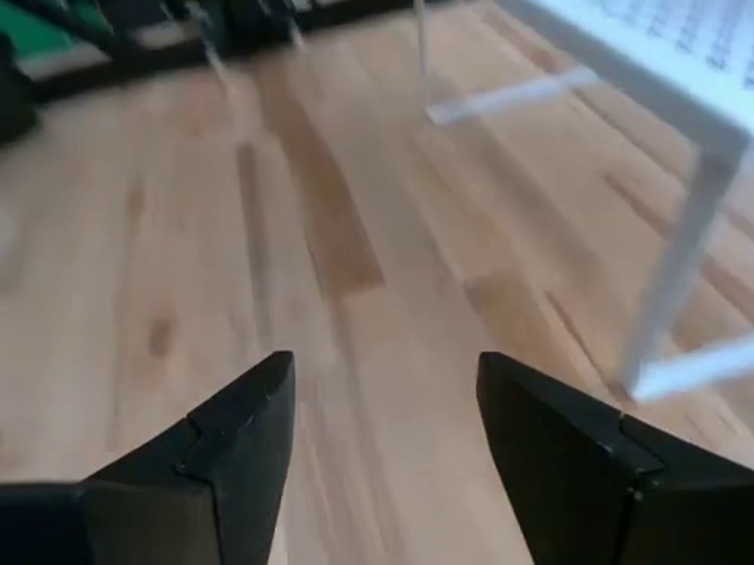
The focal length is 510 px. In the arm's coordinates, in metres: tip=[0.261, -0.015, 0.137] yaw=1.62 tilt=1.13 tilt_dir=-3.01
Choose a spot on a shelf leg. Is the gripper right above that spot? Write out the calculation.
Shelf leg: at (666, 269)
Where the gripper would land: below the image
Gap right in the image ≈ 0.104 m
Gap up in the image ≈ 0.080 m
Image right, in the arm's axes = (cos(yaw), sin(yaw)) = (cos(1.62), sin(1.62)) = (-0.049, 0.999)
Image up, in the arm's axes = (-sin(yaw), cos(yaw)) = (-0.999, -0.049)
Move = gap right * image right + gap up * image up = 0.104 * (-0.049, 0.999) + 0.080 * (-0.999, -0.049) = (-0.085, 0.100) m
Goal = tip + move = (0.261, -0.015) + (-0.085, 0.100) = (0.176, 0.085) m
Distance to move = sqrt((-0.085)^2 + 0.100^2) = 0.131 m
Lined up (within 0.02 m)? 0.131 >= 0.02, so no
